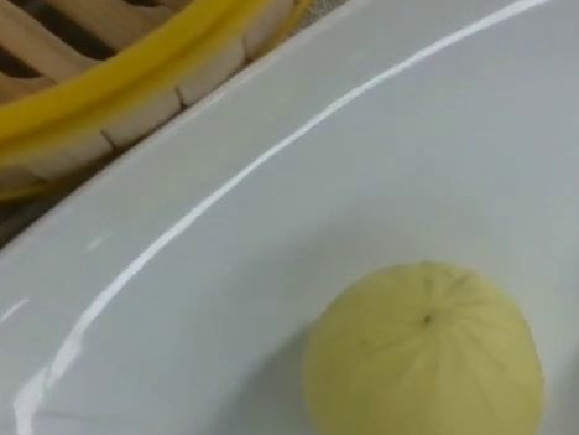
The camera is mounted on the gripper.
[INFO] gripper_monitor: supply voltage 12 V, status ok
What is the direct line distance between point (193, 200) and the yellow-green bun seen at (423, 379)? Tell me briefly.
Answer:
Roughly 0.074 m.
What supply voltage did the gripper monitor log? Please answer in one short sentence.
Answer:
The logged supply voltage was 12 V.
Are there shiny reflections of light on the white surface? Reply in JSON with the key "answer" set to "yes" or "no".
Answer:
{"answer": "yes"}
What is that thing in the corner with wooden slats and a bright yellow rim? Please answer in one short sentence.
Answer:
It looks like a bamboo steamer basket.
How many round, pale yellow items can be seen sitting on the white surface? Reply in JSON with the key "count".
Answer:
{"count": 1}
